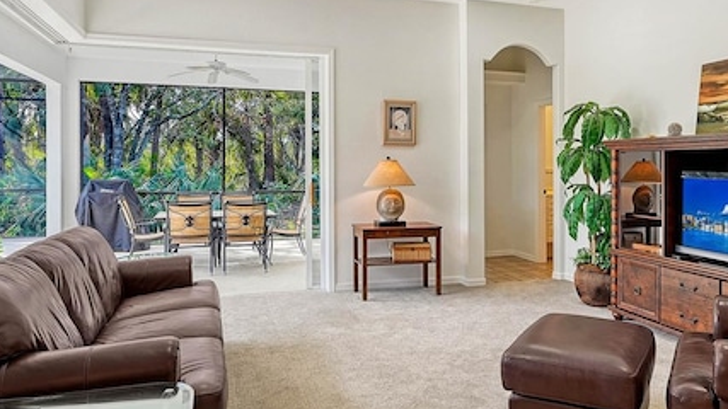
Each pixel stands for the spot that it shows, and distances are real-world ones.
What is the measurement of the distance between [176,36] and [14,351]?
3.63m

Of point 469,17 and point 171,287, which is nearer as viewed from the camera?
point 171,287

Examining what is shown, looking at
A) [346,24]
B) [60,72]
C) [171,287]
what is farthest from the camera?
[60,72]

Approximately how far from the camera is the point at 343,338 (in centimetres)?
390

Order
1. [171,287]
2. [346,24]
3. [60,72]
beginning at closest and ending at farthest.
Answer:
[171,287] < [346,24] < [60,72]

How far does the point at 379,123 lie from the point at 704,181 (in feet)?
9.42

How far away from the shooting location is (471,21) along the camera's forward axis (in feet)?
17.7

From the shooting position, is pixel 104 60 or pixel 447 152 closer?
pixel 447 152

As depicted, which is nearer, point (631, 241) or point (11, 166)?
point (631, 241)

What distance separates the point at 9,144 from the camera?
7390mm

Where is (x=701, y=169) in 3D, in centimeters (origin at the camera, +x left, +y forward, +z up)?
(-249, 389, 26)

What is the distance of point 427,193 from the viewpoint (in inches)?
219

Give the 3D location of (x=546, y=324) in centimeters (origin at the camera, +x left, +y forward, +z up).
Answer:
(-85, 253, -55)

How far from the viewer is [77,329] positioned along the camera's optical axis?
248cm

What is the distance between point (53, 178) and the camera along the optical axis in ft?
24.1

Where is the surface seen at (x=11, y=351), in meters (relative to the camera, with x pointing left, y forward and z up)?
(1.13, 1.89, -0.47)

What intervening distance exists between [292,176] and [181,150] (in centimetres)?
168

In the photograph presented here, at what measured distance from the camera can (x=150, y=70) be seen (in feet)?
26.3

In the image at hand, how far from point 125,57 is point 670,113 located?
22.3ft

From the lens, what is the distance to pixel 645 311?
3891mm

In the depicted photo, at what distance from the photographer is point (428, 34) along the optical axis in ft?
17.9

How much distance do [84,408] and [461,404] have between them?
1.70 m

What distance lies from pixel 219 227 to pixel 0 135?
317cm
